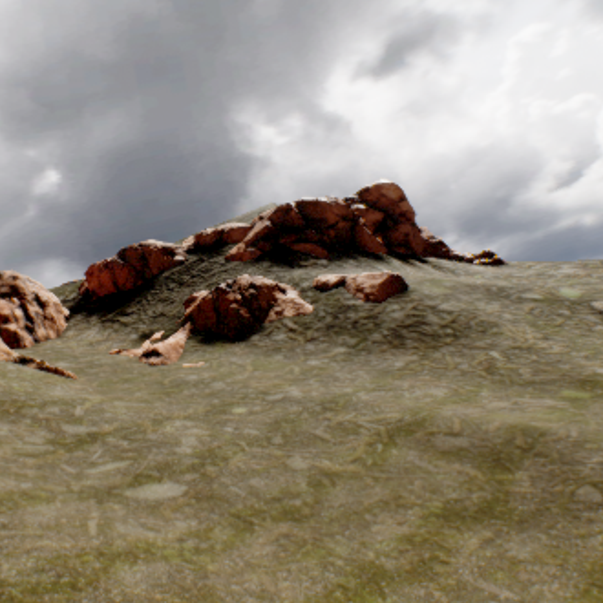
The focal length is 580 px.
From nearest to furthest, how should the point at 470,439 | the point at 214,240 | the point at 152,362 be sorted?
the point at 470,439, the point at 152,362, the point at 214,240

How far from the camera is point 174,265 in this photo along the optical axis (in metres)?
43.4

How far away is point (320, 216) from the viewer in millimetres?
43157

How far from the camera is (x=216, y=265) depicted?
41.0 m

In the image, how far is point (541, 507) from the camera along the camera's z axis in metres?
14.6

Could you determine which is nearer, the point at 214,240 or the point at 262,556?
the point at 262,556

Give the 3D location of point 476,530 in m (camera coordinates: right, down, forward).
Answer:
(3.48, 4.75, 13.81)

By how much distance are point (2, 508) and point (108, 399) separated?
9.62m

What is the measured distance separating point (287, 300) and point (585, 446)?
18.7 m

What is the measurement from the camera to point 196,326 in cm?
3336

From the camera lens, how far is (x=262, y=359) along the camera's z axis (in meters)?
28.2

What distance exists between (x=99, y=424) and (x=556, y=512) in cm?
1264

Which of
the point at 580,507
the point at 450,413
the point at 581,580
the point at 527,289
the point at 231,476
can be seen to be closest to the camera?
the point at 581,580

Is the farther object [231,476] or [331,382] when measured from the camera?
[331,382]

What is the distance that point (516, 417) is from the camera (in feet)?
63.7

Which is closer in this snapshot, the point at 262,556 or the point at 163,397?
the point at 262,556

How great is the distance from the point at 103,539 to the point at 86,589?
1.78 meters

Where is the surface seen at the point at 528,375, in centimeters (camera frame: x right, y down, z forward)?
(808, 258, 2391)

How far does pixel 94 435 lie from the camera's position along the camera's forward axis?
1777cm

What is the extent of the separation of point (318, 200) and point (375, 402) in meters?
25.0

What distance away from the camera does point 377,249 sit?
146 ft

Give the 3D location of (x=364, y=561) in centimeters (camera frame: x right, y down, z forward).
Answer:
(108, 502, 1246)

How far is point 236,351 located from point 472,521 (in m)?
16.9
